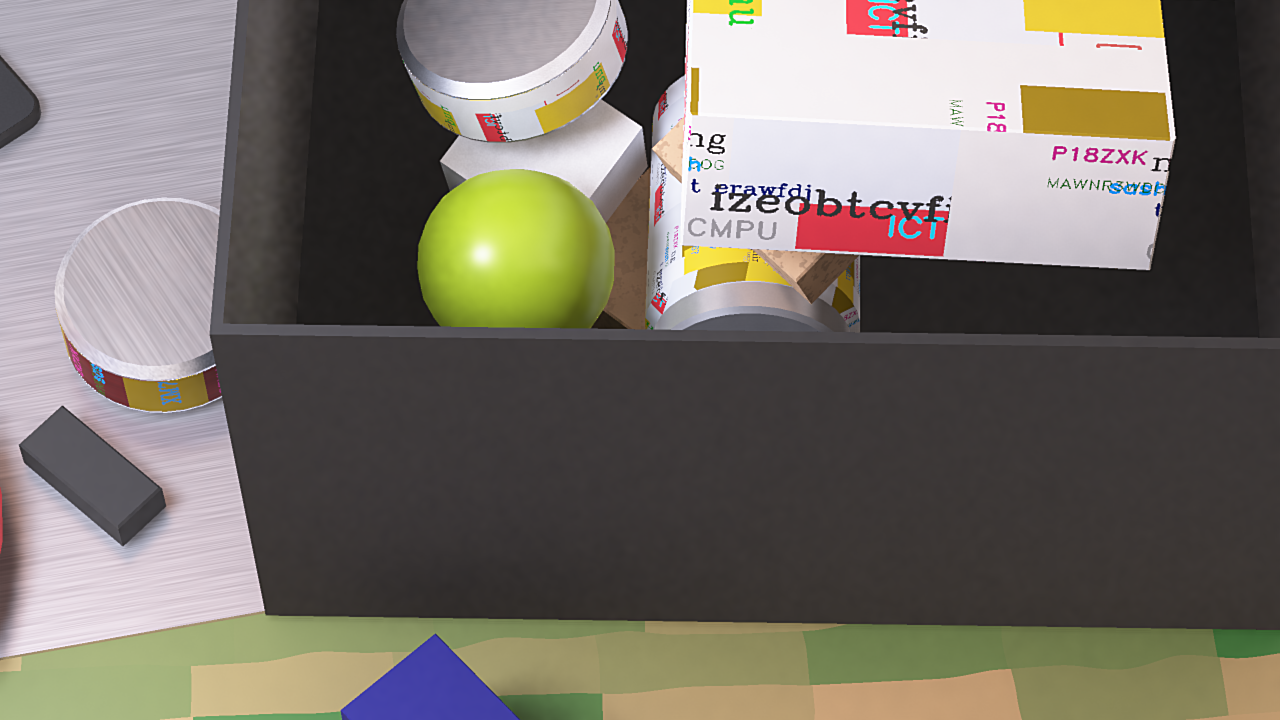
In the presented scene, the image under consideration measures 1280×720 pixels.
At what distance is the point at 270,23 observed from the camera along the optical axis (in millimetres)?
1433

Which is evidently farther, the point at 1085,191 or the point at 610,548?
the point at 610,548

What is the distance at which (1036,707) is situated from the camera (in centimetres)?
146.7

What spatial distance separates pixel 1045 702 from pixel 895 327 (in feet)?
0.567

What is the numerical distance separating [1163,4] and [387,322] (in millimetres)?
362

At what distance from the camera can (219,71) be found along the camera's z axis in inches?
63.39

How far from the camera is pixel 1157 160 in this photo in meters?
1.308

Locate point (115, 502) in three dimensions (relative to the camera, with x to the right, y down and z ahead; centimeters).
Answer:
(-20.6, 5.6, 148.9)

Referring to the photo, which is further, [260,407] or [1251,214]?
[1251,214]

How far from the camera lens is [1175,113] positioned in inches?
62.82

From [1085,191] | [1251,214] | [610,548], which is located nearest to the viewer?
[1085,191]

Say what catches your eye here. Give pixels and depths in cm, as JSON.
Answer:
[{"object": "can", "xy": [143, 304], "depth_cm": 151.3}]

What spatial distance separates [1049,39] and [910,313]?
0.234 metres

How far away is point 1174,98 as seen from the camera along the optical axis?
159.9 cm

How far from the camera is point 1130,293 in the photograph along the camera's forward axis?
1.552 metres

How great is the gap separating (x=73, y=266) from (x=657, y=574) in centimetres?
27.3

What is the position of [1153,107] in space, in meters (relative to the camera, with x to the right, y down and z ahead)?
(0.177, -0.087, 1.313)

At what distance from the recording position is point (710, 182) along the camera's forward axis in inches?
51.99
